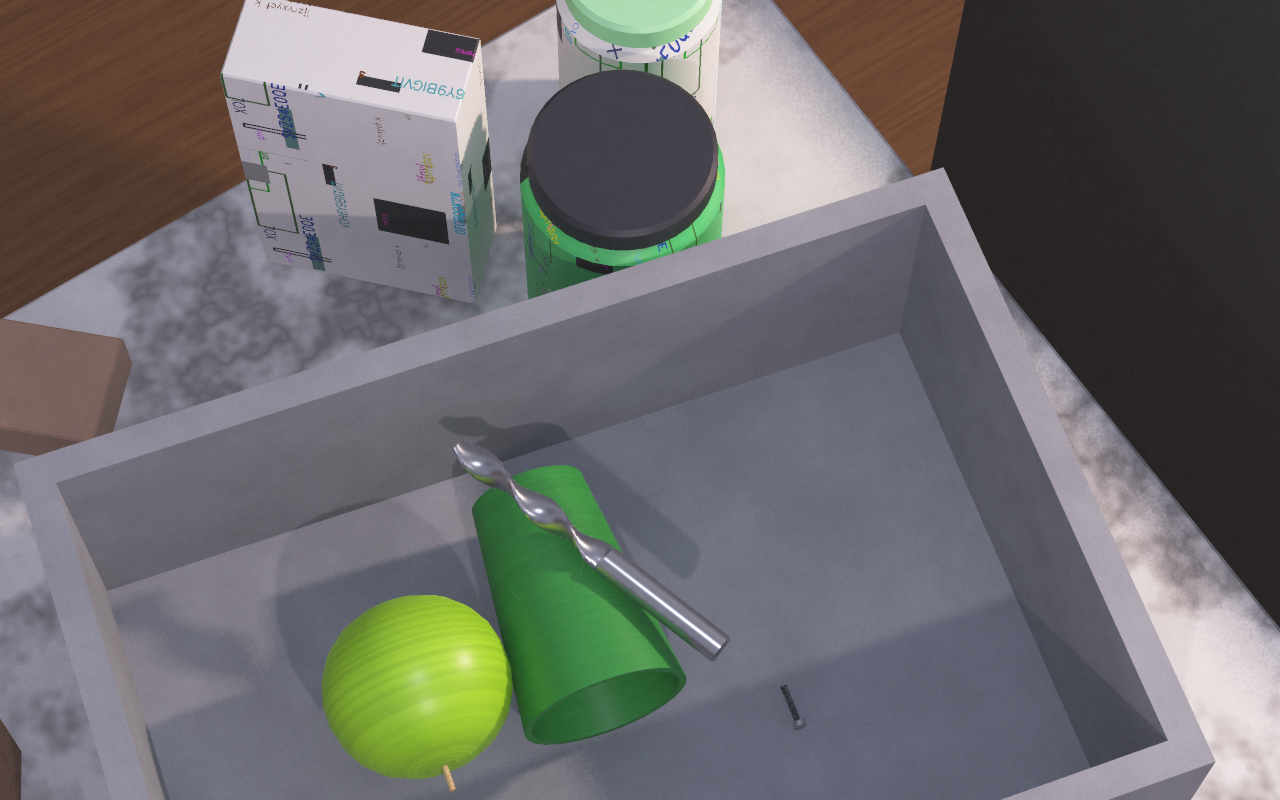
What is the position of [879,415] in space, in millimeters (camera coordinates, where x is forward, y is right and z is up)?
(1214, 102, -7)

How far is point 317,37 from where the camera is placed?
3.633 feet

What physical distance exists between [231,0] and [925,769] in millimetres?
1335

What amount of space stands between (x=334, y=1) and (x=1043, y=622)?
51.30 inches

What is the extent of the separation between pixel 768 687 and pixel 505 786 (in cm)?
11.5

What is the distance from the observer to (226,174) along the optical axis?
7.378 ft

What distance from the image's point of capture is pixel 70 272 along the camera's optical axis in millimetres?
2213

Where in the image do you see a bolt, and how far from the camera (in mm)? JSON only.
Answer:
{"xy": [793, 709], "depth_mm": 1156}

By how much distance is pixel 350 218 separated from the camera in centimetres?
118.9

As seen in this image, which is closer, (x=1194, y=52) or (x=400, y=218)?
(x=400, y=218)

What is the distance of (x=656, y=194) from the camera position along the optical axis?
110.5 cm

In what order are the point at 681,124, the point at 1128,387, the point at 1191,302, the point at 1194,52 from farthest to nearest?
the point at 1128,387, the point at 1191,302, the point at 1194,52, the point at 681,124

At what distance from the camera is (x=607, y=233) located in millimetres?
1099

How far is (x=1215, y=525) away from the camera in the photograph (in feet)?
5.540

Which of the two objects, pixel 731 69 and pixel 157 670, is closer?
pixel 157 670

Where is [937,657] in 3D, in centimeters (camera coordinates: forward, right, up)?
(116.9, 12.2, -10.6)

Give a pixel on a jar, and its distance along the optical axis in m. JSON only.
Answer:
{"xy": [617, 178], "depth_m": 1.108}

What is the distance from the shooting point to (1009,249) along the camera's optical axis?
1.738 metres

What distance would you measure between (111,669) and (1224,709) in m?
0.450
